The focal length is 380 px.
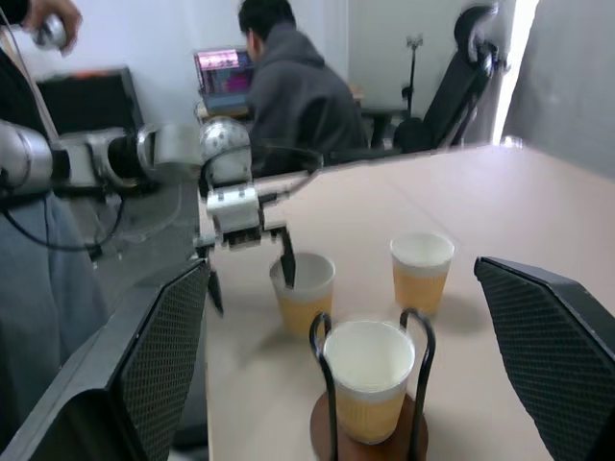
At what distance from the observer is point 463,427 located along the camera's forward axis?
0.325 meters

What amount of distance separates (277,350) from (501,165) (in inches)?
26.35

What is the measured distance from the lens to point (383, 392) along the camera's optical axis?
271mm

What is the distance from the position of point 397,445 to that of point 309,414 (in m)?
0.081

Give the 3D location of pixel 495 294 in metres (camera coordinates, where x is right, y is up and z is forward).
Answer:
(0.048, -0.015, 0.096)

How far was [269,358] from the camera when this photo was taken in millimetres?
412

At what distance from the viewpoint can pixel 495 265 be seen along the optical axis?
97 millimetres

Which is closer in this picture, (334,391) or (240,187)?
(334,391)

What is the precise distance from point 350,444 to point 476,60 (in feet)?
3.826

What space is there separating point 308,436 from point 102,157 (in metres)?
0.361

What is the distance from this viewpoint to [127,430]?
62mm

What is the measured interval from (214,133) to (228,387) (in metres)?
0.269

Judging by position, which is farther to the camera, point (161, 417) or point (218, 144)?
point (218, 144)

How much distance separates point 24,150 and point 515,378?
1.480ft

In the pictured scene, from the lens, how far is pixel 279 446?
0.327 m

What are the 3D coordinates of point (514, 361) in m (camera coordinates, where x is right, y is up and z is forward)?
(0.048, -0.029, 0.087)

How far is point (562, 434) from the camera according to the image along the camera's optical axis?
71 mm

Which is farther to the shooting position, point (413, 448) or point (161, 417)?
point (413, 448)

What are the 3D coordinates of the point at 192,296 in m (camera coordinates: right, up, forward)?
(-0.027, -0.015, 0.091)

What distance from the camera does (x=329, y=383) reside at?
0.871 feet

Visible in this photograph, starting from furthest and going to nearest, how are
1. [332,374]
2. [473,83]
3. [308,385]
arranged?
1. [473,83]
2. [308,385]
3. [332,374]

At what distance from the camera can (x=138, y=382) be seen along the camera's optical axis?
2.51 inches

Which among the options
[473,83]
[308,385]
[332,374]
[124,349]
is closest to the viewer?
[124,349]
